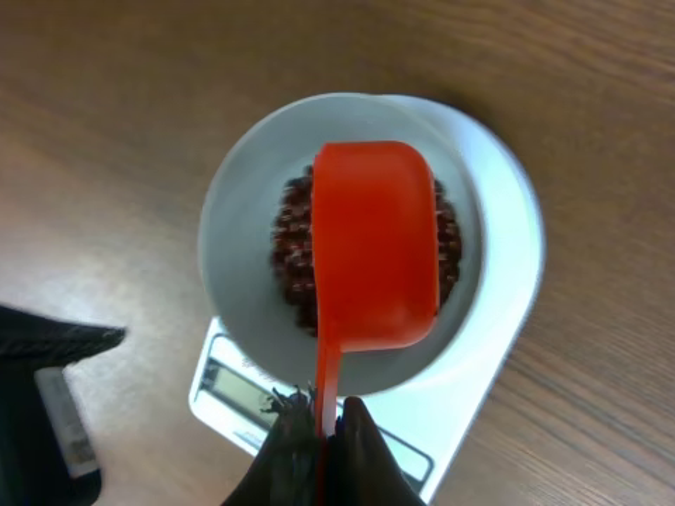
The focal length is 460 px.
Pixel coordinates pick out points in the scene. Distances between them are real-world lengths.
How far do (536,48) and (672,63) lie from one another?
61 mm

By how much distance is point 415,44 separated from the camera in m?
0.25

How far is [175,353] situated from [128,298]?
54 mm

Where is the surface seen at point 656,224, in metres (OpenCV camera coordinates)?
(0.150, -0.014, 0.215)

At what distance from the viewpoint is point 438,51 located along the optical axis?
248mm

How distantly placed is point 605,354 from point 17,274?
41.5 cm

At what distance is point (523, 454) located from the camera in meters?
0.23

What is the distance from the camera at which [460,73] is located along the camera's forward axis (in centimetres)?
24.4

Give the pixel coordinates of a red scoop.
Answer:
[374, 241]

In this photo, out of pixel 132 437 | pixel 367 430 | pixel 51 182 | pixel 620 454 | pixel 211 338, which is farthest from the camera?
pixel 51 182

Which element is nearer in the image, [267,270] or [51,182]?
[267,270]

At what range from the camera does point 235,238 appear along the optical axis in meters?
0.21

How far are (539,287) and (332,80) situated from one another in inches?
6.44

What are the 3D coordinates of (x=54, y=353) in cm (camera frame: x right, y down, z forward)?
(-12.5, 4.4, 19.9)

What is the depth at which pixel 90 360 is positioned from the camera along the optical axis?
0.34 m

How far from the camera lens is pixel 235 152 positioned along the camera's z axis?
0.629ft

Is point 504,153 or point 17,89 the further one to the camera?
point 17,89

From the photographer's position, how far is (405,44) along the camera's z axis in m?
0.25
